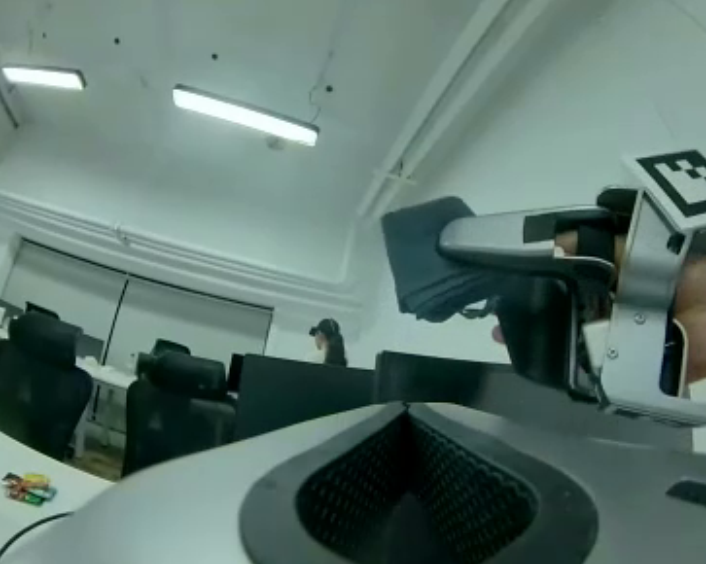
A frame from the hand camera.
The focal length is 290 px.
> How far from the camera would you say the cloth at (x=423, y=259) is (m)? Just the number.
0.19
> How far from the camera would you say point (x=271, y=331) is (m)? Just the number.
3.19
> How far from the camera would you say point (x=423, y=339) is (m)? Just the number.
2.04
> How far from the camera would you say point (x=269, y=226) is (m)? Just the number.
3.16
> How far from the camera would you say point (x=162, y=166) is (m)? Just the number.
3.05
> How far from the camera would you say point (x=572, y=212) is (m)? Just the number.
0.13
